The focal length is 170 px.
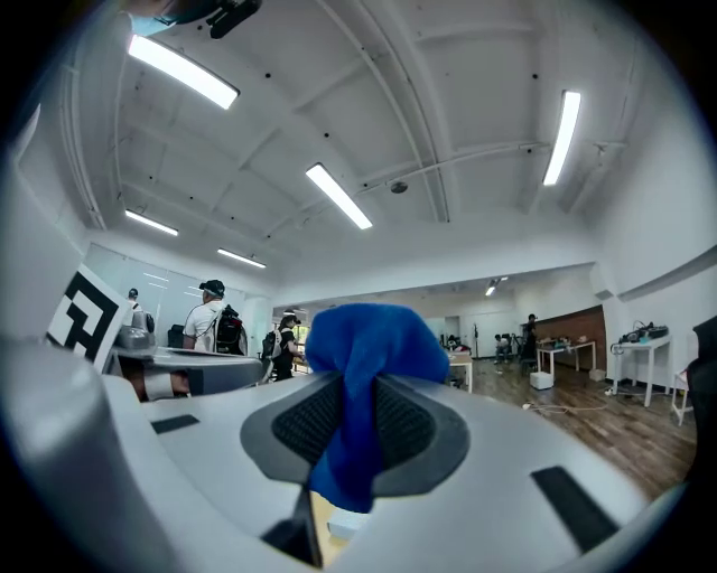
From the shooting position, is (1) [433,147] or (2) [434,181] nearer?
(1) [433,147]

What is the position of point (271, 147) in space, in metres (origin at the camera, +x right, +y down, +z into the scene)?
(-1.357, -2.142, 1.946)

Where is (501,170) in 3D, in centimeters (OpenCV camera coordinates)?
(217.5, -181.9, 184.3)

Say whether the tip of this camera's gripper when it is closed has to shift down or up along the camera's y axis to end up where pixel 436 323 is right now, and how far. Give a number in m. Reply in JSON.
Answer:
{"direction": "down", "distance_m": 1.132}

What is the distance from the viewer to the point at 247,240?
161.20 inches

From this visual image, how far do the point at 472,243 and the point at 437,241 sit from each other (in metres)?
0.660

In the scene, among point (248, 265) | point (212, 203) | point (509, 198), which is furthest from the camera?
point (248, 265)

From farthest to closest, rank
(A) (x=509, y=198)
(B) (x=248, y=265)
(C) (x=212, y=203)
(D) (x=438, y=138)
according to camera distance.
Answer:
(B) (x=248, y=265), (C) (x=212, y=203), (A) (x=509, y=198), (D) (x=438, y=138)

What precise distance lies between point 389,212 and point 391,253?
0.865 m

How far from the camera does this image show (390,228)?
3.688m

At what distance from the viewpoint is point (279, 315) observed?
5.207 m

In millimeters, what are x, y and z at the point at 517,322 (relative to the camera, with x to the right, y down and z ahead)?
(4776, 1079, 4024)

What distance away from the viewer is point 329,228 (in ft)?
12.923

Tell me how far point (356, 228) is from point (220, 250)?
122.00 inches

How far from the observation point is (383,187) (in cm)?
263.1

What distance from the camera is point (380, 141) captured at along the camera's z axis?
186.7 centimetres

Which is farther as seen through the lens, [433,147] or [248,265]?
[248,265]

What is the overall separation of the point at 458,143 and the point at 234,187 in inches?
152.49

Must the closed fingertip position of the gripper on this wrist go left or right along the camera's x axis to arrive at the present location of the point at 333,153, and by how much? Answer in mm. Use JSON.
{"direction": "left", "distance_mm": 397}

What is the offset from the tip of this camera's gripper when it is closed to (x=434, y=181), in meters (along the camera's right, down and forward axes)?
(1.203, -1.790, 2.266)

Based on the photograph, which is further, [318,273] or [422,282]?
[318,273]

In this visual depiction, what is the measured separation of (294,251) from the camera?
4.858 m

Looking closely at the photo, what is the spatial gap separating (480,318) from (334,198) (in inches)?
209.67

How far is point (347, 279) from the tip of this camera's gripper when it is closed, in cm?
385.1

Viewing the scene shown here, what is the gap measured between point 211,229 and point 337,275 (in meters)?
3.574

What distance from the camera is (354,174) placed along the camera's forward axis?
2.415 m

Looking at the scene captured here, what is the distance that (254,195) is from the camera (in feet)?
9.279
